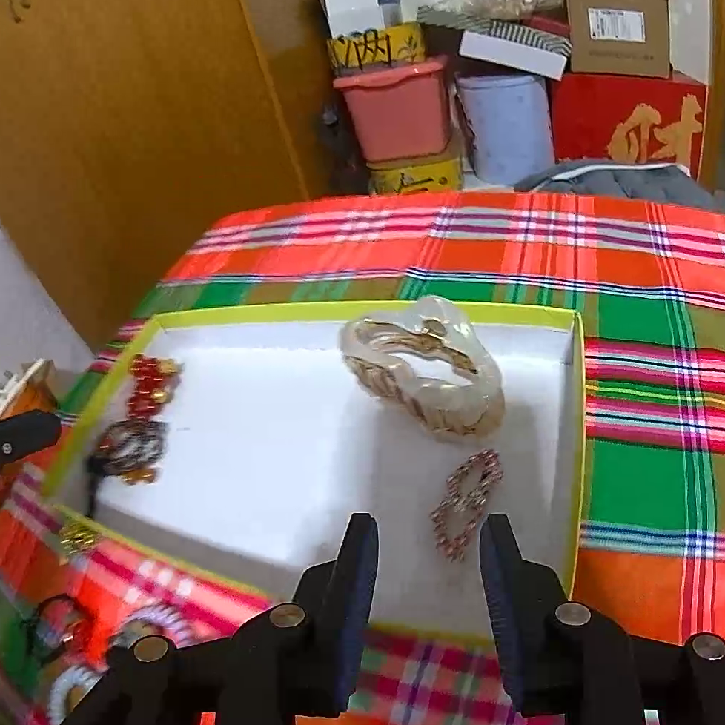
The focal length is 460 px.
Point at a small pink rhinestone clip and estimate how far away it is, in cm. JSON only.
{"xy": [465, 502], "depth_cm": 18.8}
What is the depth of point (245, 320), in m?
0.26
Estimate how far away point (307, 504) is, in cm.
20.1
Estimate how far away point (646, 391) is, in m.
0.21
